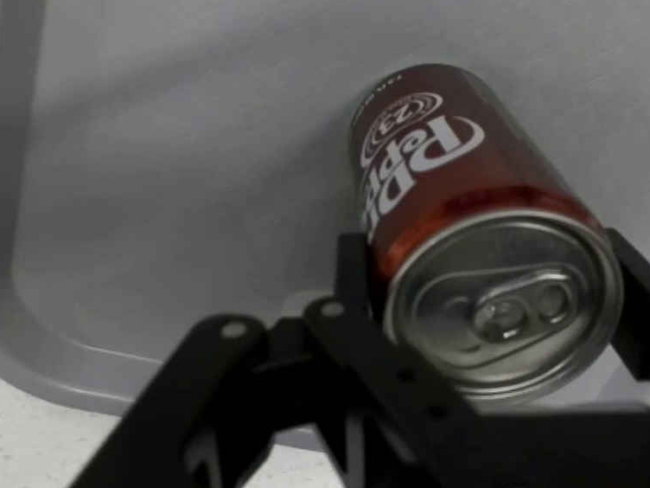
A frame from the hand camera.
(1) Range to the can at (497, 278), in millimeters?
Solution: Roughly 141 millimeters.
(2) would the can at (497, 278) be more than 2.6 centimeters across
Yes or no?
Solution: Yes.
